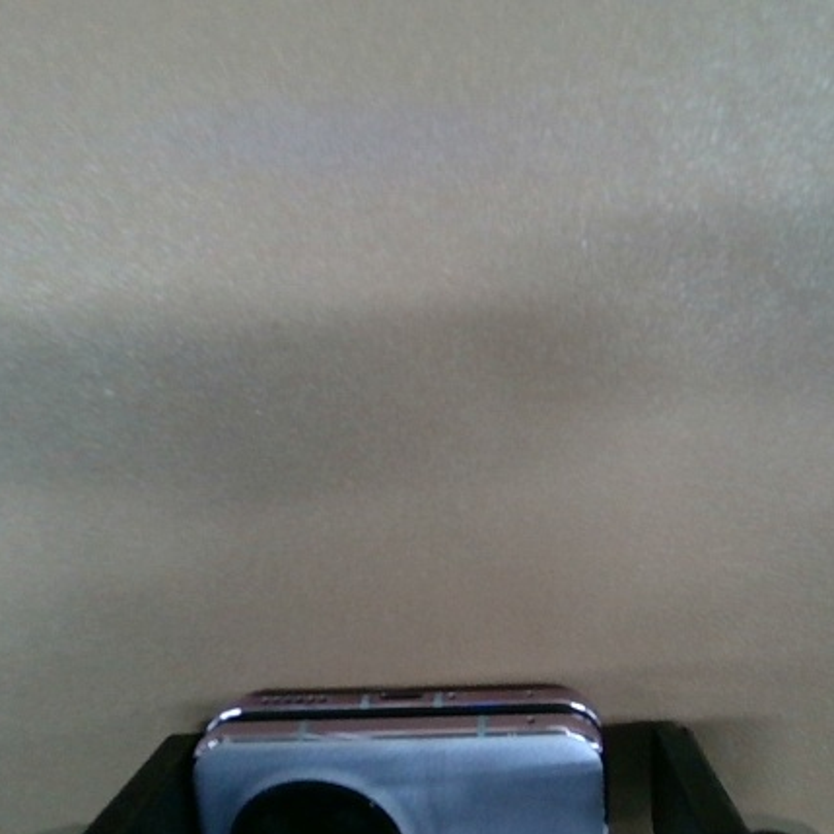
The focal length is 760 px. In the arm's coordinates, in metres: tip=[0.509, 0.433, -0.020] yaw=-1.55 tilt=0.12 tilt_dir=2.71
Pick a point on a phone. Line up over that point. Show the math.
Phone: at (401, 825)
Spot straight below the gripper: (431, 743)
Error right in the picture: about -0.001 m
Error up in the picture: about 0.007 m (as if seen from straight overhead; perspective puts the point's pixel below the landing spot)
Picture right, in the arm's axes = (cos(yaw), sin(yaw)) = (cos(-1.55), sin(-1.55)) = (0.021, -1.000)
Picture up, in the arm's axes = (-sin(yaw), cos(yaw)) = (1.000, 0.021)
Move = error right * picture right + error up * picture up = -0.001 * (0.021, -1.000) + 0.007 * (1.000, 0.021) = (0.007, 0.001) m
Goal = tip + move = (0.509, 0.433) + (0.007, 0.001) = (0.516, 0.434) m
Length of the move = sqrt(0.007^2 + 0.001^2) = 0.007 m
Lined up already (within 0.02 m)? 0.007 < 0.02, so yes
